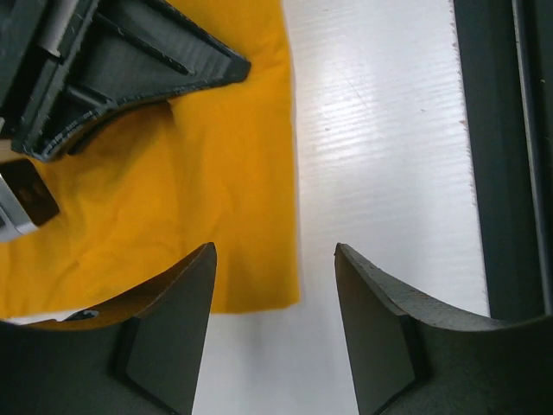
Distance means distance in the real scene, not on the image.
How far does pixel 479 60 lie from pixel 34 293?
0.347 meters

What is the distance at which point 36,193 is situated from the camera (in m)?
0.214

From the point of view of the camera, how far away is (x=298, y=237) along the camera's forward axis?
219 mm

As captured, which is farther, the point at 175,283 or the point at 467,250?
the point at 467,250

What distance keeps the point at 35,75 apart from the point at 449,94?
21.9 centimetres

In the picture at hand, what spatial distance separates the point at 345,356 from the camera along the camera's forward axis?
8.57 inches

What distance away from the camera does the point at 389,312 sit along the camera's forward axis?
0.078 m

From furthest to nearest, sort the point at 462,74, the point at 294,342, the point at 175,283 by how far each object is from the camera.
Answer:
the point at 294,342 > the point at 462,74 > the point at 175,283

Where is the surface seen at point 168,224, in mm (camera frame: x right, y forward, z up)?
(-75, 232, -8)

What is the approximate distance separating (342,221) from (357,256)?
8.7cm

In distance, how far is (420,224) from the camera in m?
0.204

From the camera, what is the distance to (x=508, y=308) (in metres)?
0.195

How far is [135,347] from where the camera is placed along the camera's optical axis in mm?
68

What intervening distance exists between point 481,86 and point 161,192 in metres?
0.212

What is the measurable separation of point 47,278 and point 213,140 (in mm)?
172

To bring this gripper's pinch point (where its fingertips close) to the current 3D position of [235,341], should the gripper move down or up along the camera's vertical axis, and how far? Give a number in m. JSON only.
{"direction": "down", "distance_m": 0.071}

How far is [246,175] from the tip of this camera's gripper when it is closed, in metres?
0.075

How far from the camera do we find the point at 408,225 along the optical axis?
20.5 centimetres

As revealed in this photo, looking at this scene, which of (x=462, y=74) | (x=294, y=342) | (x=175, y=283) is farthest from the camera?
(x=294, y=342)

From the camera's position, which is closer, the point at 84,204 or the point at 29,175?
the point at 29,175

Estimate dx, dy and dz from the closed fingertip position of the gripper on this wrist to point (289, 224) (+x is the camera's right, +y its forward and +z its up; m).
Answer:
(0.008, 0.065, 0.010)

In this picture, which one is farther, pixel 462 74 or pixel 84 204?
pixel 84 204

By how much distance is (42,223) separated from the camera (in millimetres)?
209

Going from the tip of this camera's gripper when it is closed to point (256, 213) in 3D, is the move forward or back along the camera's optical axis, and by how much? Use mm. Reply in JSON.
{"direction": "forward", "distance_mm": 64}

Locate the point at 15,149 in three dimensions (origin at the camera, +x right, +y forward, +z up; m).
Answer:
(-0.128, 0.164, 0.031)

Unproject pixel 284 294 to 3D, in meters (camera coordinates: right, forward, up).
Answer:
(0.004, 0.219, -0.052)

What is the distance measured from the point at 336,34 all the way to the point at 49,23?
152mm
